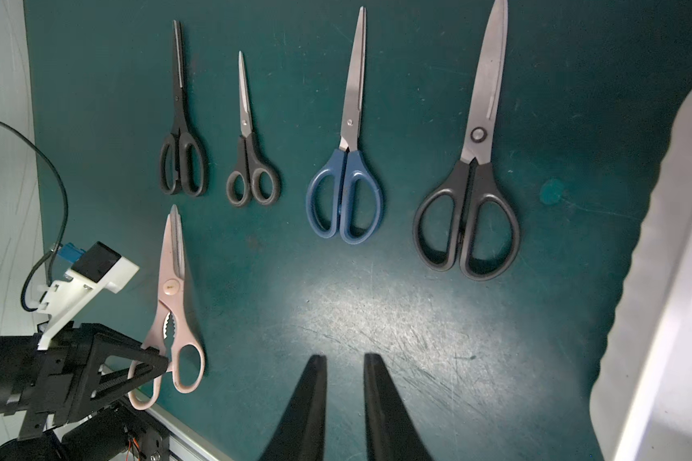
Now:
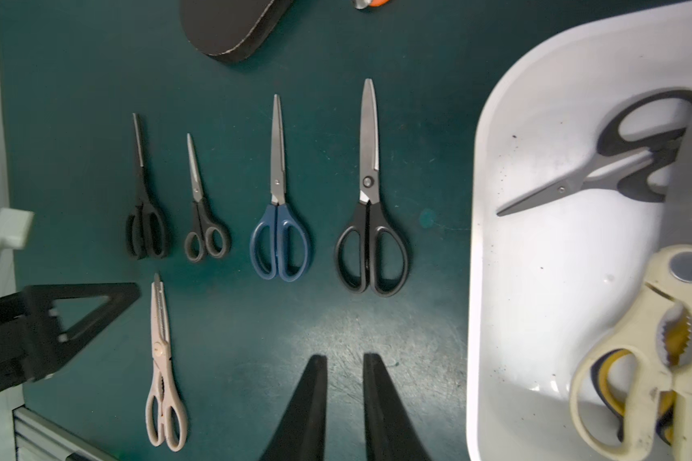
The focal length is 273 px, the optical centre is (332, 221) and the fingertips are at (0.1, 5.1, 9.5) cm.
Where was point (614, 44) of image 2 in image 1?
out of view
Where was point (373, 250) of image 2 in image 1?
[472, 222]
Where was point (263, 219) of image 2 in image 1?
[327, 167]
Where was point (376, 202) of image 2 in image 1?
[485, 162]
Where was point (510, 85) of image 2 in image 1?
out of view
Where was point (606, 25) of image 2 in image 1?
out of view
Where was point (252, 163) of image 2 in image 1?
[318, 96]
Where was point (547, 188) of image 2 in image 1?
out of view
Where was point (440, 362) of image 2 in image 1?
[531, 365]
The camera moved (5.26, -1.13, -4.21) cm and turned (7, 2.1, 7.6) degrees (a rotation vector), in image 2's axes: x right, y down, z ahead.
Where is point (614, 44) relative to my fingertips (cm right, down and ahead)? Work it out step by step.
Same point in image 1: out of view, so can't triangulate
Depth by eye ≈ 13.4 cm
Right of the camera ≈ 13.9 cm
Down from the camera ≈ -8.1 cm
From the fingertips = (right, down, depth) - fingertips = (13.9, -8.1, 13.4) - (0.1, 5.1, 9.5) = (13.8, -13.2, 3.9) cm
Is that point where the fingertips would close? no
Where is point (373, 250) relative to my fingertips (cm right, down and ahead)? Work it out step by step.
Same point in image 1: (472, 222)
Lens distortion: small
Corrected for the turn = (472, 222) rotated by (-7, -2.1, -7.6) degrees = (461, 237)
Parallax in x = 461 - 373 = 88 px
Pixels from centre = 461 - 332 = 129 px
Depth = (focal length × move right - pixels from centre × move ahead) / parallax = (273 × 5.26 - 129 × (-4.21)) / 88 = (1435.98 - (-543.09)) / 88 = 1979.07 / 88 = 22.5 cm
Right of the camera = (x - centre x) × depth / focal length = (373 - 332) × 22.5 / 273 = 3.4 cm
Down from the camera = (y - centre y) × depth / focal length = (250 - 221) × 22.5 / 273 = 2.4 cm
From the fingertips = (right, down, depth) - fingertips = (3.4, 2.4, 22.5) - (0.1, 5.1, 9.5) = (3.3, -2.7, 13.0) cm
Is that point where the fingertips would close? no
